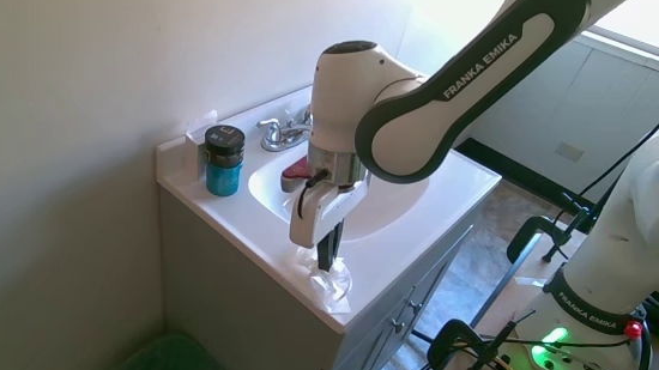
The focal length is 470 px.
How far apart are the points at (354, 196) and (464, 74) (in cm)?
28.8
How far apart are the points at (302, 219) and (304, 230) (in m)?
0.015
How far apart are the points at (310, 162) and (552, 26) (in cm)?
31.8
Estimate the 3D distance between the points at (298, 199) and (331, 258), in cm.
15.9
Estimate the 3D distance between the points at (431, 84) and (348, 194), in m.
0.247
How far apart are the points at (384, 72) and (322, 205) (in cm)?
18.3
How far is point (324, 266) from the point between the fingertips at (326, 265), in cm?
1.0
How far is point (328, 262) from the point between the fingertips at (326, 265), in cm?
2.1
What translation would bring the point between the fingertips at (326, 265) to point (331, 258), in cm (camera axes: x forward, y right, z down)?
-2.6, 0.5, -1.4
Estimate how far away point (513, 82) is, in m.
0.461
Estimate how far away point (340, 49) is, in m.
0.577
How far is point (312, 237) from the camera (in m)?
0.631
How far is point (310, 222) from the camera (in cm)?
62.0
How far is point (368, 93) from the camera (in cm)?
58.5
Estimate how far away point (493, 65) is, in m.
0.458
